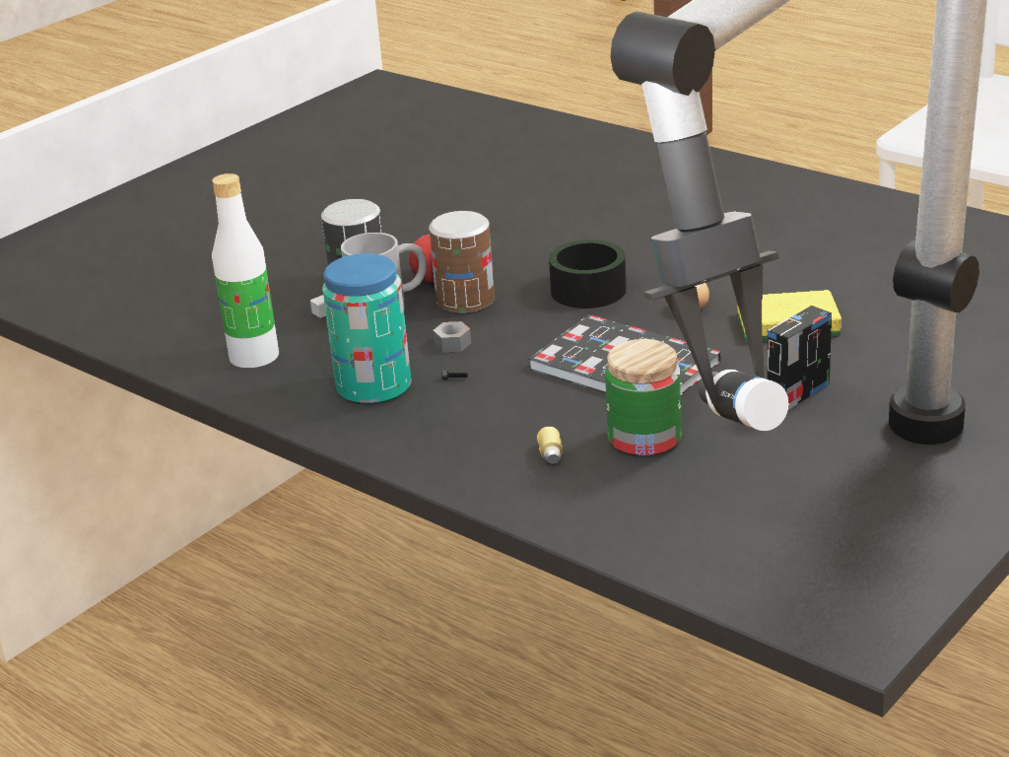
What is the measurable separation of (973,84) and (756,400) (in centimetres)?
41.2

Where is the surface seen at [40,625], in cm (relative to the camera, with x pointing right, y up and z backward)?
(-72.6, -38.6, -265.4)

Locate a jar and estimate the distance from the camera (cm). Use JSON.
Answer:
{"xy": [642, 397], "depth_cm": 175.4}

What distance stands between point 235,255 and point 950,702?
3.941 feet

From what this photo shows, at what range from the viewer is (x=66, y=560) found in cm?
265.8

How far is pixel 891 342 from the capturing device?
1.972m

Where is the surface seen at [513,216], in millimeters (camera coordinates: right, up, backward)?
(13, 224, -2344)

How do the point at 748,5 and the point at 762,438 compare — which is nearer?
the point at 748,5

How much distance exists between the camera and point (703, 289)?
204.6 cm

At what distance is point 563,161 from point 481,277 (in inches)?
18.70

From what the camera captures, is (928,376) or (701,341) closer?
(701,341)

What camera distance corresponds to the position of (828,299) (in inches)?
79.57

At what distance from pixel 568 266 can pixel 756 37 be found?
289.8cm

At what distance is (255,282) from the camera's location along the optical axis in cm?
197.3

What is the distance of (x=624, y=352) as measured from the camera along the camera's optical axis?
5.843 feet

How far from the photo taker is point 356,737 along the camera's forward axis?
2418 mm

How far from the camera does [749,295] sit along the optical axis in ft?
4.816
